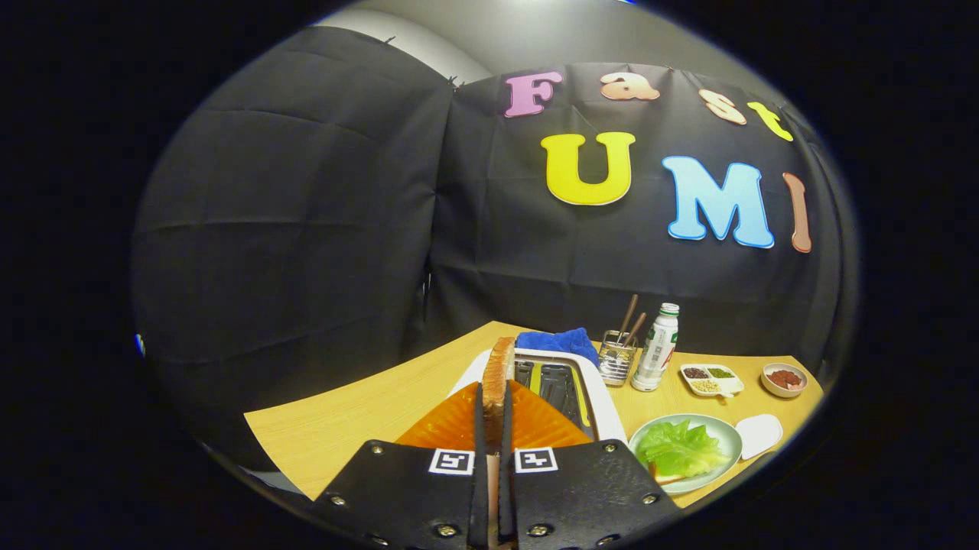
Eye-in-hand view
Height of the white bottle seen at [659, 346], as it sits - 0.192 metres
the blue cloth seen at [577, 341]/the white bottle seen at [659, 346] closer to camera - The white bottle
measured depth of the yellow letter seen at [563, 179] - 0.721 metres
